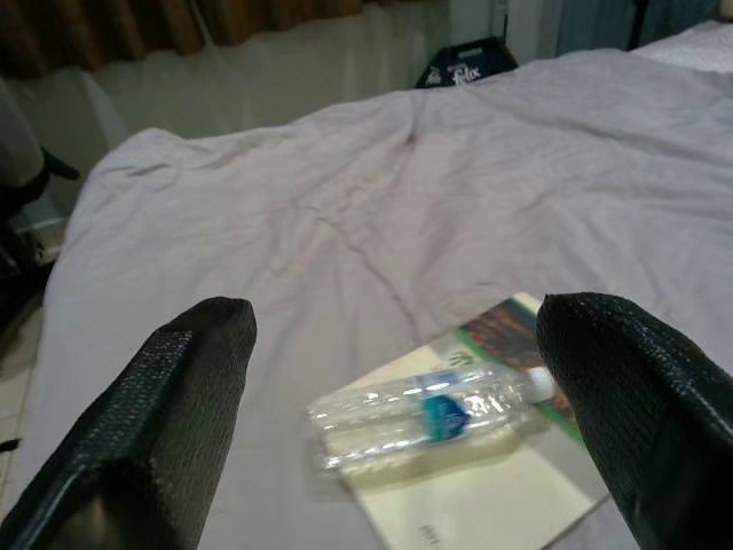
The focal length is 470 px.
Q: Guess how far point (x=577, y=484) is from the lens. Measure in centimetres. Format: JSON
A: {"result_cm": 34.9}
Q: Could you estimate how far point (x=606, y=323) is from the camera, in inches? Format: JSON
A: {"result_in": 3.1}
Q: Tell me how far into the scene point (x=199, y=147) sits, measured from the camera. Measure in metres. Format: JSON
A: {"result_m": 0.912}
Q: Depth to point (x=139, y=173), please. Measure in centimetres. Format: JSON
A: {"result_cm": 85.7}
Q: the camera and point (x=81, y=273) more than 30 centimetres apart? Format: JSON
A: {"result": true}
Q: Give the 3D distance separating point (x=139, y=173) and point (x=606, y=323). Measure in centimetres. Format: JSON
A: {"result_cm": 93.0}
